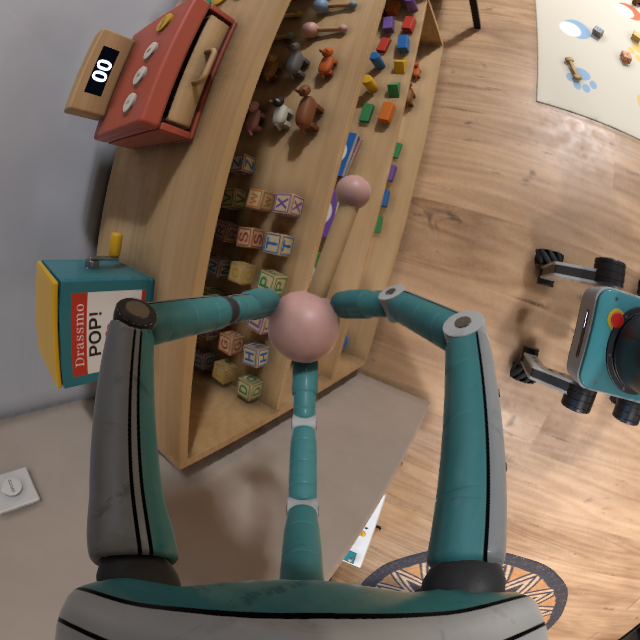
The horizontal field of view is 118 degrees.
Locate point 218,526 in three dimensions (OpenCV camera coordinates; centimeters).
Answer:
(-15.8, 32.2, 39.5)

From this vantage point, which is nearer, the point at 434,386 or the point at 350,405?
the point at 350,405

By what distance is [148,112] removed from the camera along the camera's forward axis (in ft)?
0.859

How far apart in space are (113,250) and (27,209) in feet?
0.785

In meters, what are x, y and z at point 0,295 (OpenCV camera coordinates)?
(-0.570, -0.044, 0.345)

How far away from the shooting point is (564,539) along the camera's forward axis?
2.590ft

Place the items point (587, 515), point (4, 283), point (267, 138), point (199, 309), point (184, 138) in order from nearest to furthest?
point (199, 309)
point (184, 138)
point (4, 283)
point (267, 138)
point (587, 515)

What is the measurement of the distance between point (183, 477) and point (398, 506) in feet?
3.418

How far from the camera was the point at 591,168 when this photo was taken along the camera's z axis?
689 mm

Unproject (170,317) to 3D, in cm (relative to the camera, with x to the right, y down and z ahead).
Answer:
(-5.0, -0.1, 9.5)

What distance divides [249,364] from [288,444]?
209mm

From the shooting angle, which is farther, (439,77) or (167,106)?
(439,77)

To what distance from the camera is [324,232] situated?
795mm

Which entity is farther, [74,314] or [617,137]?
[617,137]

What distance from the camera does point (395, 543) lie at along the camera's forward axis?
117.4 centimetres

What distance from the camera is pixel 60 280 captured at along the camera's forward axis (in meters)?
0.267

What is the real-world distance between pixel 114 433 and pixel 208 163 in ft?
1.161

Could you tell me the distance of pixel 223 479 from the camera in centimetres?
50.1

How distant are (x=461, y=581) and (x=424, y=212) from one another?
111.9cm

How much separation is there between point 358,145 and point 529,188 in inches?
23.84

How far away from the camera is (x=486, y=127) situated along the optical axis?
85.4cm

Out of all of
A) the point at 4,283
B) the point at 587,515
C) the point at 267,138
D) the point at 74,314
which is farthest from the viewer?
the point at 587,515

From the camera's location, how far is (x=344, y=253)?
32.01 inches
